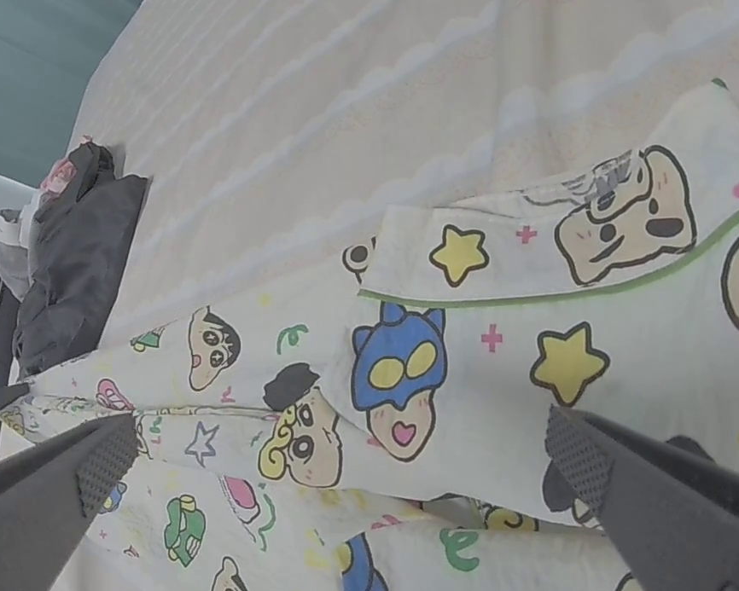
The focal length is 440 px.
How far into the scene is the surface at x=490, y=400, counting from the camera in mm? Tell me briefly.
The z-distance from the camera to the surface at x=490, y=400 is 136 millimetres.
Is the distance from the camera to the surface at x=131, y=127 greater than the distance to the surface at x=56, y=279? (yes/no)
yes
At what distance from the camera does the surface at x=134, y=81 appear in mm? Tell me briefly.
The surface at x=134, y=81 lies at roughly 734 millimetres from the camera.
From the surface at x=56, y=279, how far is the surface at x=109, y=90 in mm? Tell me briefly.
From the surface at x=56, y=279 to the surface at x=109, y=90 it is 683 millimetres.
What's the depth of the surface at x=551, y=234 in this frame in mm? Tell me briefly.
Relative to the camera, the surface at x=551, y=234 sits at a depth of 141 millimetres.
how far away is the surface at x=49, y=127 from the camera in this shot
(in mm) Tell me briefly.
Looking through the camera, the surface at x=49, y=127 is about 1792 millimetres away.
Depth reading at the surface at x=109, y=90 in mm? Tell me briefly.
The depth of the surface at x=109, y=90 is 906 millimetres.
